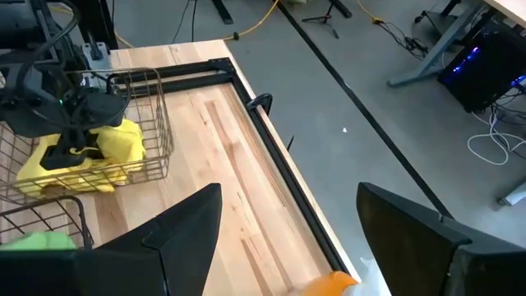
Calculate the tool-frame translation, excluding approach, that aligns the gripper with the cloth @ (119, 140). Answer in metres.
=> Left by 0.261 m; down by 0.087 m.
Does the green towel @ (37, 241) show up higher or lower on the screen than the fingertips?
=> Lower.
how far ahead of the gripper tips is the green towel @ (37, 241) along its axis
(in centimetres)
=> 19.6 cm.
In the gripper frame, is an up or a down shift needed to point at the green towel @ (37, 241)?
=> Down.
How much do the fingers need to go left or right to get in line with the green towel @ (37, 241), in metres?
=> Left by 0.324 m.
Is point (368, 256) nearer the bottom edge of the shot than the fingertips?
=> Yes.
